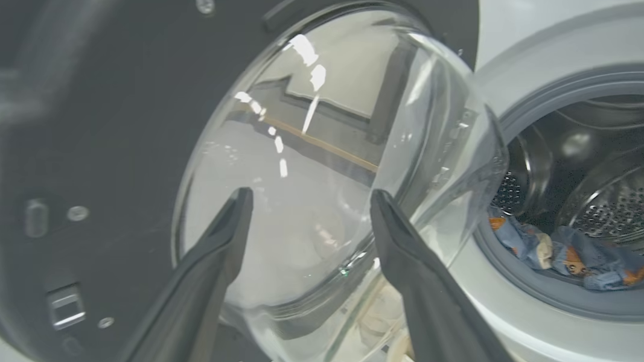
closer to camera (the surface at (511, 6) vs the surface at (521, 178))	surface at (511, 6)
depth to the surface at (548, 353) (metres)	0.427
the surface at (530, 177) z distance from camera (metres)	0.728
